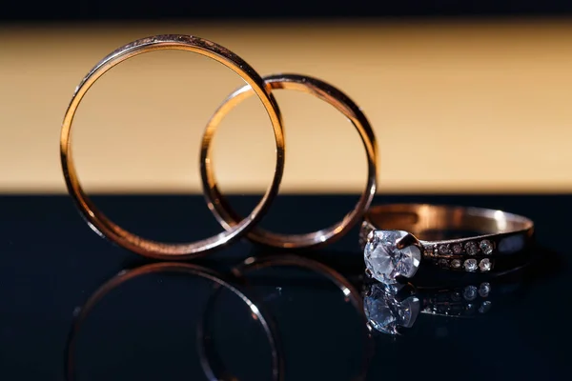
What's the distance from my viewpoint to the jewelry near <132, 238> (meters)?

Roughly 0.121 meters from the viewpoint.

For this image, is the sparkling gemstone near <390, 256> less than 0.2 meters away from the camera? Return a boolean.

true

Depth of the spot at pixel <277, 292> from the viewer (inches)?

About 4.4 inches from the camera.

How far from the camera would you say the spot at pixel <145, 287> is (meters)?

0.114 meters or so.

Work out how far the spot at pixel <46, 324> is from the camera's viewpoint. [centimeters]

About 10.5 centimeters from the camera.

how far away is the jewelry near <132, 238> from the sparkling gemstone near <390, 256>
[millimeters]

About 28 millimeters.

